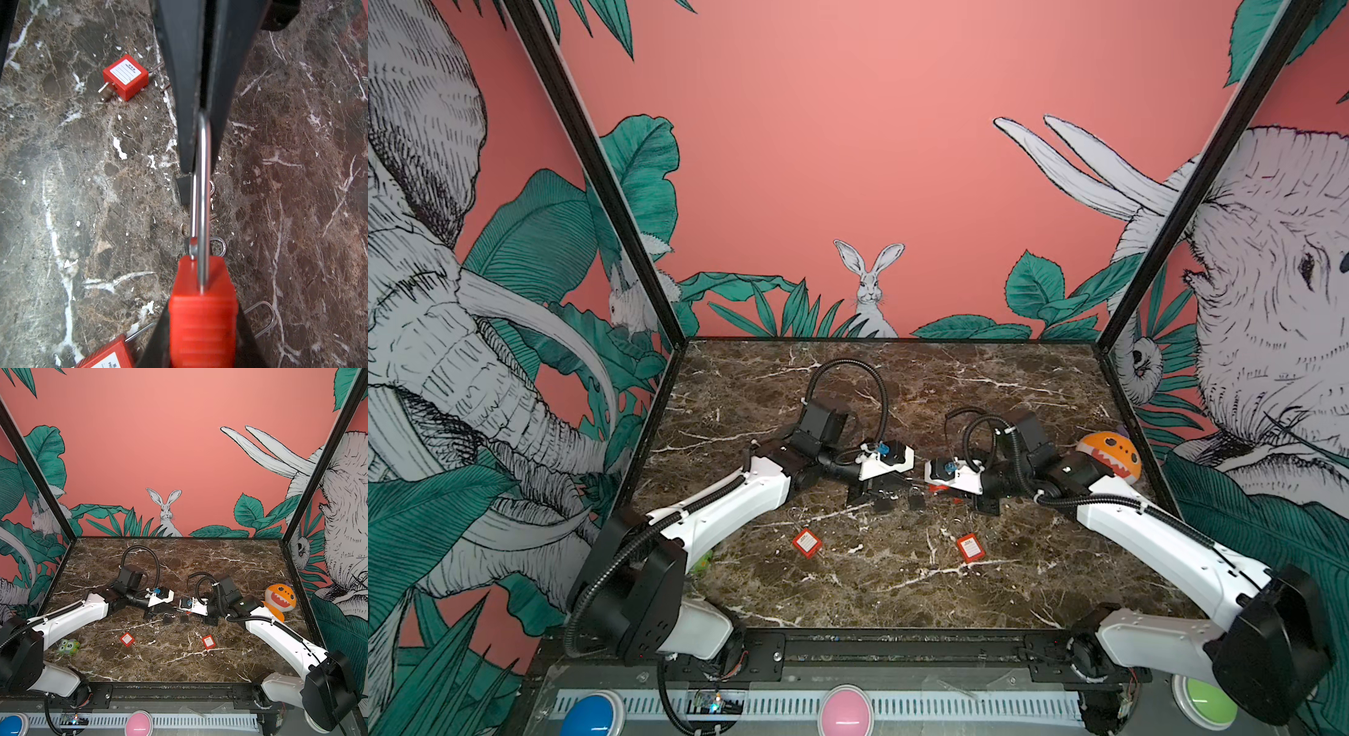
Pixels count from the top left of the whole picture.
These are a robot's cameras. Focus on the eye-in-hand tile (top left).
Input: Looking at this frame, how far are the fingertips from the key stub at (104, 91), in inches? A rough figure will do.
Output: 11 in.
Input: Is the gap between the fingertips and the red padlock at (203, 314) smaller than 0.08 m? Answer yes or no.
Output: Yes.
